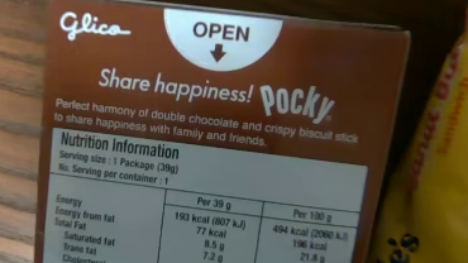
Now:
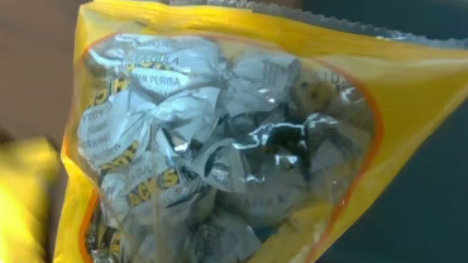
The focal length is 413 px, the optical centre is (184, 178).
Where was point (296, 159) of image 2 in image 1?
moved
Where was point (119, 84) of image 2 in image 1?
out of view
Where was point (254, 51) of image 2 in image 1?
out of view
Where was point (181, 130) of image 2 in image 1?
out of view
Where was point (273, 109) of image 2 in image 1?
out of view
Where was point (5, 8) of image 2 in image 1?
out of view
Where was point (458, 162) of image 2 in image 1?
out of view
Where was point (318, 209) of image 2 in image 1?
moved
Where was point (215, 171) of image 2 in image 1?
out of view
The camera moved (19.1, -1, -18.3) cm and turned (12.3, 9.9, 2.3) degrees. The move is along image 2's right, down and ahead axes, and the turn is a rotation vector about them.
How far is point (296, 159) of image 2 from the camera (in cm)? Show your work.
Same point in image 1: it moved, so can't triangulate
Estimated depth ≈ 9.7 cm
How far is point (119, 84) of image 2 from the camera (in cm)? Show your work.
Same point in image 1: out of view, so can't triangulate
Estimated depth ≈ 10.6 cm
